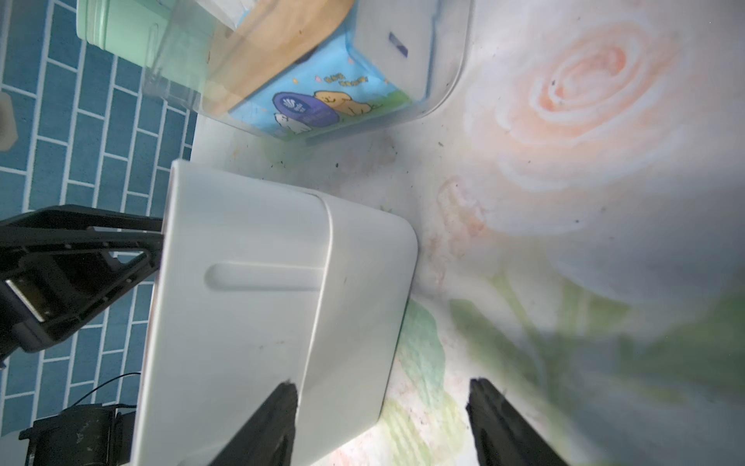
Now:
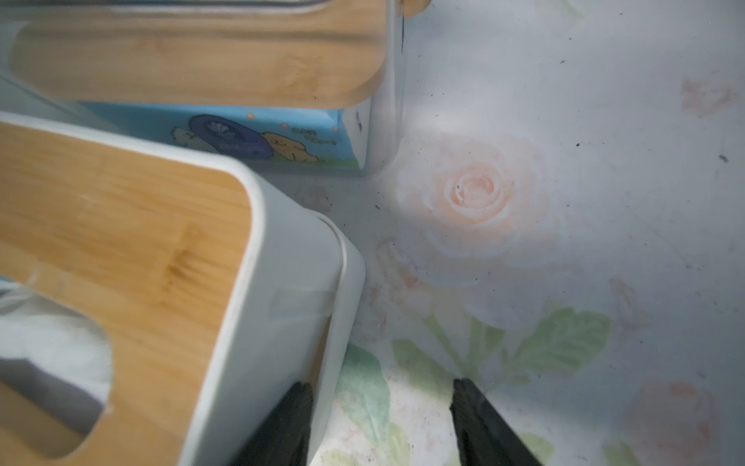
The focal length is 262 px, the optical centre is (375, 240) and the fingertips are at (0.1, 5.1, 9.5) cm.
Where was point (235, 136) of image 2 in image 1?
[304, 107]
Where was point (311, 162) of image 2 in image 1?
[368, 111]
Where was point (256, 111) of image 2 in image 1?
[294, 73]
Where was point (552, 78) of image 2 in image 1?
out of view
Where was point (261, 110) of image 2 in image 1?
[294, 71]
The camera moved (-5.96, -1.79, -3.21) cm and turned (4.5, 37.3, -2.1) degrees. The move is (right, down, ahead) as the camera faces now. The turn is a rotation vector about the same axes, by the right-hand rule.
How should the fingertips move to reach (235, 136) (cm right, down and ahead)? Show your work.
Match in image 1: (304, 107)
Lens distortion: small
Corrected for the turn = (304, 107) rotated by (-4.5, -37.3, 2.1) degrees = (56, 61)
Shift in x = 56 − 235 = -179 px
Pixels from centre = 56 − 375 = -319 px
Depth = (focal length × move right − pixels from centre × move ahead) / shift = (262 × (-5.96) − (-319) × (-3.21)) / (-179) = (-1561.52 − 1023.99) / (-179) = -2585.51 / (-179) = 14.4 cm
Right of the camera ≈ -7.8 cm
Down from the camera ≈ -5.4 cm
From the fingertips = (right, down, depth) − fingertips = (-7.8, -5.4, 14.4) − (0.1, 5.1, 9.5) = (-7.9, -10.5, 4.9) cm
Between the fingers? no
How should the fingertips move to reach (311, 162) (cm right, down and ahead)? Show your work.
Match in image 1: (368, 111)
Lens distortion: small
Corrected for the turn = (368, 111) rotated by (-4.5, -37.3, 2.1) degrees = (175, 102)
Shift in x = 175 − 311 = -136 px
Pixels from centre = 175 − 375 = -200 px
Depth = (focal length × move right − pixels from centre × move ahead) / shift = (262 × (-5.96) − (-200) × (-3.21)) / (-136) = (-1561.52 − 642) / (-136) = -2203.52 / (-136) = 16.2 cm
Right of the camera ≈ -4.0 cm
Down from the camera ≈ -4.5 cm
From the fingertips = (right, down, depth) − fingertips = (-4.0, -4.5, 16.2) − (0.1, 5.1, 9.5) = (-4.1, -9.6, 6.7) cm
Between the fingers? no
